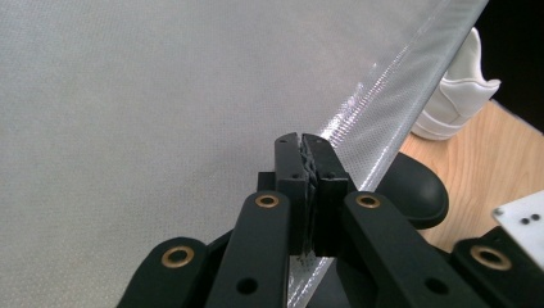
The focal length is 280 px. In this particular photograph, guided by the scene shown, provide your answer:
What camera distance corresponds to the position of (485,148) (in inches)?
16.52

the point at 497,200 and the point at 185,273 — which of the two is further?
the point at 497,200

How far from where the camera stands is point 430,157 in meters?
0.387

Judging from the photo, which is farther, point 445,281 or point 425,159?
point 425,159

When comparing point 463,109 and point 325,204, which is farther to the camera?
point 463,109

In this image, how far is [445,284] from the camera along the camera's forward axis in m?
0.050

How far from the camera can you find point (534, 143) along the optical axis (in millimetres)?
449

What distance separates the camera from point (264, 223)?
68mm

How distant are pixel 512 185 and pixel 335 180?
0.454 metres

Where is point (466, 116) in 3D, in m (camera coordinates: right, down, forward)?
(0.246, -0.048, 0.351)

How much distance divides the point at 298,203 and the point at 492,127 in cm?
50.2

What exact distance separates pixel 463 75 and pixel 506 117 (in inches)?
6.68

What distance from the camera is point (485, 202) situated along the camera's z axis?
1.221 ft

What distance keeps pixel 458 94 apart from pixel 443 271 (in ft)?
1.145

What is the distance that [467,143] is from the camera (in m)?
0.416

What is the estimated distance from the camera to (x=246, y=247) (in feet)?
0.198

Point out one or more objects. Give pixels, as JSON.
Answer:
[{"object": "shelf sheet", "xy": [128, 96]}]

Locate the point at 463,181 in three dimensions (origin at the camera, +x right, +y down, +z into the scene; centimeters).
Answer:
(26.3, 3.8, 38.0)
